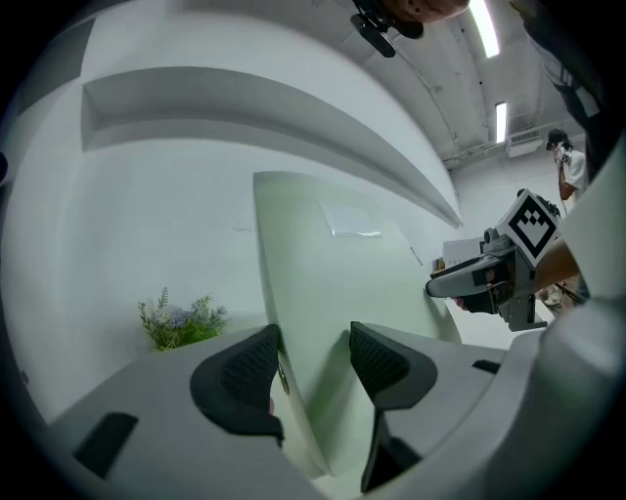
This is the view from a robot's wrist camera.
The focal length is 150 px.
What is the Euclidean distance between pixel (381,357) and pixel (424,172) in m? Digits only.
1.342
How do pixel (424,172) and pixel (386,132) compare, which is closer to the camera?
pixel (386,132)
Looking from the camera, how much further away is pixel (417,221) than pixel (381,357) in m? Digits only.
0.944
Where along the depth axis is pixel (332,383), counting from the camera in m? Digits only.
0.092
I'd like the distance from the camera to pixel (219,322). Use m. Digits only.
0.286
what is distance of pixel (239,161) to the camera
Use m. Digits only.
0.375
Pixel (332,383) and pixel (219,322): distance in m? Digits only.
0.306
